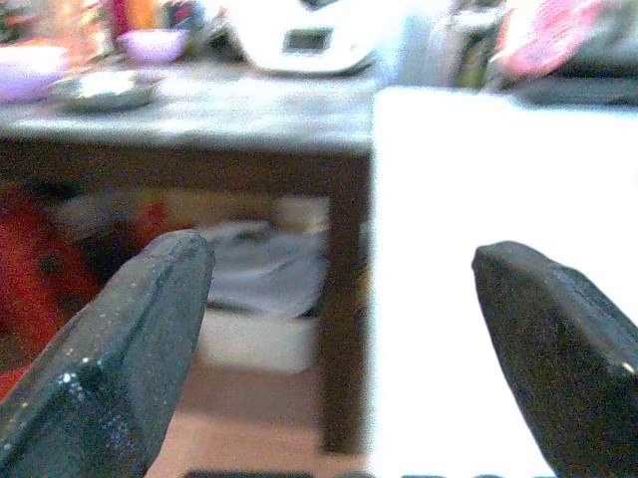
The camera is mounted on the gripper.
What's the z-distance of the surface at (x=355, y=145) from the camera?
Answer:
0.470 metres
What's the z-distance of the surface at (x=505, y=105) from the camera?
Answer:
0.630 metres
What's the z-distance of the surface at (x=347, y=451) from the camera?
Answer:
0.863 metres
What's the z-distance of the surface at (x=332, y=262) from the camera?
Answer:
0.595 metres
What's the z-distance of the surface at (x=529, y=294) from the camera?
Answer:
0.077 metres
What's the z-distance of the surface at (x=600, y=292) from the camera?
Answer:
0.070 metres
